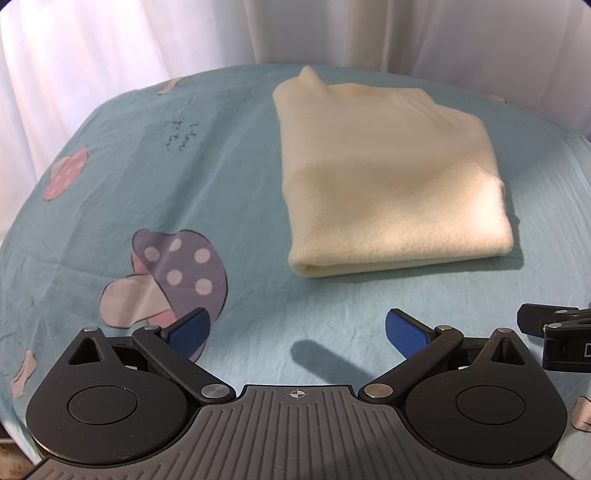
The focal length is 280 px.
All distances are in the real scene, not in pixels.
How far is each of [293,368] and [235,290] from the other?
0.076m

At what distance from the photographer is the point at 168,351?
78mm

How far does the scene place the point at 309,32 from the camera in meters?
0.383

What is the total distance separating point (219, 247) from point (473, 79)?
582 millimetres

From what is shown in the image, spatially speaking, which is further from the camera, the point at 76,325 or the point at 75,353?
the point at 76,325

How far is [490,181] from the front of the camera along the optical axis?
0.176 metres

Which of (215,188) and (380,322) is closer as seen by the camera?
(380,322)

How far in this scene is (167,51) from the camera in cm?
41.3

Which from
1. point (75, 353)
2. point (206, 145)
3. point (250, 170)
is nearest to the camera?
point (75, 353)

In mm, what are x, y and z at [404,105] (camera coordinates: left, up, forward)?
(-116, 147, 254)

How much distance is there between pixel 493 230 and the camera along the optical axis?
0.165 meters

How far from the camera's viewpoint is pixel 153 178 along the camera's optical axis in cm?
29.8

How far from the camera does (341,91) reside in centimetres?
30.4

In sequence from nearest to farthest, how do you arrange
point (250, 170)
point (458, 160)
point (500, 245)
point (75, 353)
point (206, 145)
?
point (75, 353) → point (500, 245) → point (458, 160) → point (250, 170) → point (206, 145)

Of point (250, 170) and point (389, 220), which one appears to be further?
point (250, 170)

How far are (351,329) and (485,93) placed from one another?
1.929ft

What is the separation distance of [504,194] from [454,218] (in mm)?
54

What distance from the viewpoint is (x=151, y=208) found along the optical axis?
0.271 metres

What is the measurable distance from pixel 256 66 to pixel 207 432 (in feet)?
1.717

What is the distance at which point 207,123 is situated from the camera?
0.344 m

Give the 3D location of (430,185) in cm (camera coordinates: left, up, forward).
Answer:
(-10.3, 4.4, 19.2)

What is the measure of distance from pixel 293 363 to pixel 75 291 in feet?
0.790

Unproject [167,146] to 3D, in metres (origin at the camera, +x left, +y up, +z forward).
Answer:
(0.172, 0.131, 0.330)
